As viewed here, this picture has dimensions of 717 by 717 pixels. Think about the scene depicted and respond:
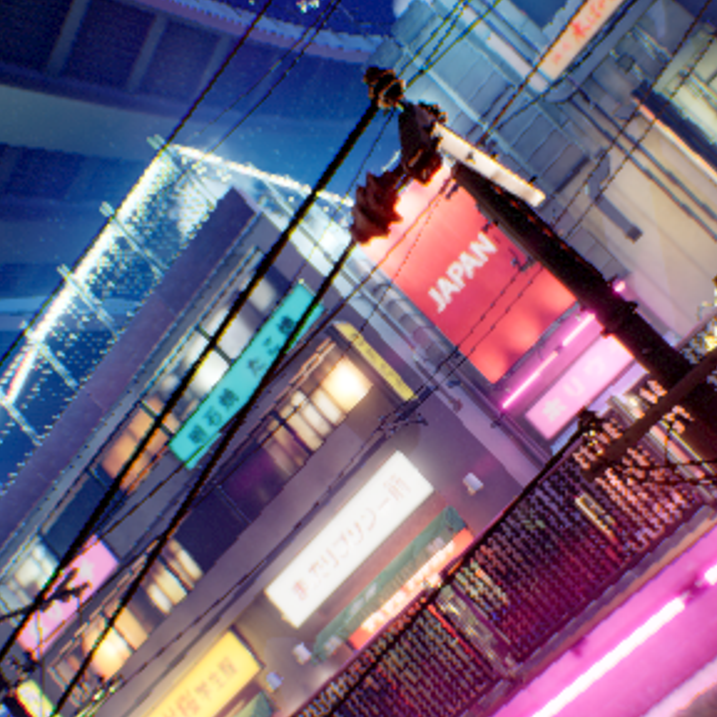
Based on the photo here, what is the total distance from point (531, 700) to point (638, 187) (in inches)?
550

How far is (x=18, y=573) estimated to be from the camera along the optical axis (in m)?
25.1

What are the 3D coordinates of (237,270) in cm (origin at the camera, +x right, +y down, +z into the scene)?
(-286, -211, 2050)

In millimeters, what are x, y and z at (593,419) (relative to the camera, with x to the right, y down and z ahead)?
(1408, 370, 4568)

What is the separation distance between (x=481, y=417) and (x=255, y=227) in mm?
7210

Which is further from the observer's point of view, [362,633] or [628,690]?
[362,633]

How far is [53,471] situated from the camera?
920 inches

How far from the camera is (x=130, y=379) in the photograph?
2202cm

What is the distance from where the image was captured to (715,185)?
16805mm

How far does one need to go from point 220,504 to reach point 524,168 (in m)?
11.7

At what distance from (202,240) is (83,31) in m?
13.5

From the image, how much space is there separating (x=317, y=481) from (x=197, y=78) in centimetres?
2228

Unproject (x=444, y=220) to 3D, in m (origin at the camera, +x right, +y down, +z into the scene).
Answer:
(2.21, -3.31, 19.66)

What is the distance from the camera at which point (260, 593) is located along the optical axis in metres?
20.9

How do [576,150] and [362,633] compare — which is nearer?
[576,150]

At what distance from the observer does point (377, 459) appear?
18958 millimetres

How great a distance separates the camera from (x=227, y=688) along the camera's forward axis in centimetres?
2130

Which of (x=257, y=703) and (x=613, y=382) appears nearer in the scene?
(x=613, y=382)

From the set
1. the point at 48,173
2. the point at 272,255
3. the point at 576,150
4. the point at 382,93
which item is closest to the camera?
the point at 382,93

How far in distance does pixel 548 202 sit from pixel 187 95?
866 inches

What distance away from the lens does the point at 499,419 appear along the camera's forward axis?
1905 cm

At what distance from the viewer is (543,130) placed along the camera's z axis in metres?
18.3

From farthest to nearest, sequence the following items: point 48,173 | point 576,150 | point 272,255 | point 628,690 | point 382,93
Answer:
point 48,173 > point 576,150 > point 628,690 > point 272,255 > point 382,93
